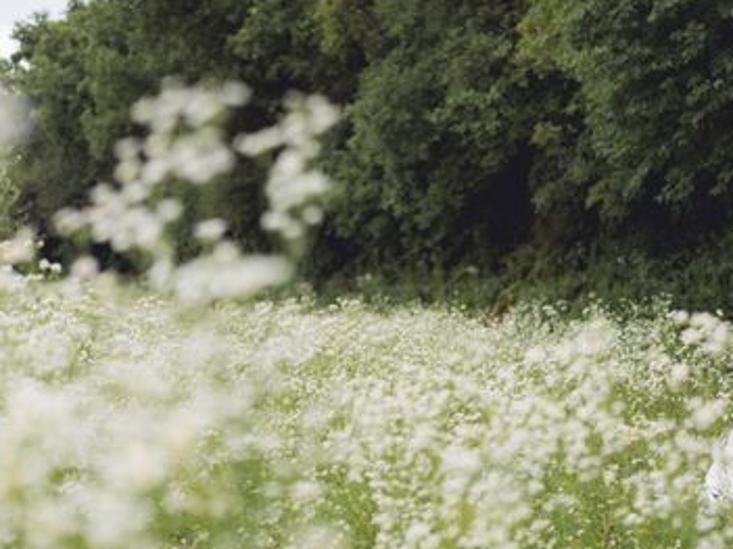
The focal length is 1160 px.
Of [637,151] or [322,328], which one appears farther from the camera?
[637,151]

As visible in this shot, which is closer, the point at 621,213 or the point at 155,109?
the point at 155,109

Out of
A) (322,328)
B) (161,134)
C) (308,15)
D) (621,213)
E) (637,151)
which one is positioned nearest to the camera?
(161,134)

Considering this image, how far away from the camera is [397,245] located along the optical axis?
102 feet

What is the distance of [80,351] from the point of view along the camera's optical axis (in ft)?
20.6

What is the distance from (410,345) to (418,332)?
6.25 ft

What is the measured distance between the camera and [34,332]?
5.87m

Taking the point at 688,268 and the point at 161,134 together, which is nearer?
the point at 161,134

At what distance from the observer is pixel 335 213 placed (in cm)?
3111

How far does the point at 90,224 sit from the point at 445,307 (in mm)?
17867

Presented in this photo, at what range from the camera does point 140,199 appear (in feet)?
13.8

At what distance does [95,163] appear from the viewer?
47.4 metres

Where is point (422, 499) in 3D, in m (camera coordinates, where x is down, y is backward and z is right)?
(1.09, -5.58, 0.27)

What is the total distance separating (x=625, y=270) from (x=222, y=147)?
668 inches

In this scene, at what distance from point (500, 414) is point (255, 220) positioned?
29094 millimetres

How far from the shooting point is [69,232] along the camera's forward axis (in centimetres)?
428

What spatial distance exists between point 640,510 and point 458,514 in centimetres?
153

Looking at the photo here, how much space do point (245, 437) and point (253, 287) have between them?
0.80 m

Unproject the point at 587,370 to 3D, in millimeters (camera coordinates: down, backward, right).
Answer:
(575, -6930, 1322)

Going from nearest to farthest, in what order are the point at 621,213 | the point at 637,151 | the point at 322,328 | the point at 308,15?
the point at 322,328, the point at 637,151, the point at 621,213, the point at 308,15

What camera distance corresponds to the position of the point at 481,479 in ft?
15.7

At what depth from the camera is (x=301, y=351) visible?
10.0m

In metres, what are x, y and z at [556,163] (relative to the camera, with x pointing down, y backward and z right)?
(-2.18, -23.04, 3.75)
